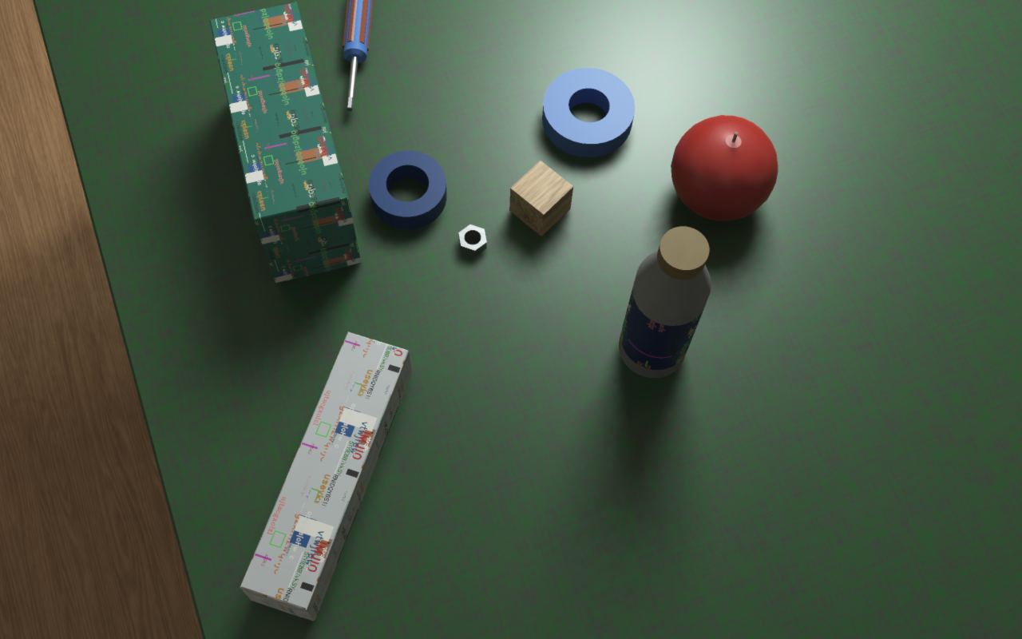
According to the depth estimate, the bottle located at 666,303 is 29.0 inches from the camera.
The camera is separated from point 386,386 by 30.9 inches.
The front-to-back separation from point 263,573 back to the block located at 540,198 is 5.0 inches.
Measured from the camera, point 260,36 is 33.1 inches away.
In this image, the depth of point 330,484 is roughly 29.8 inches.
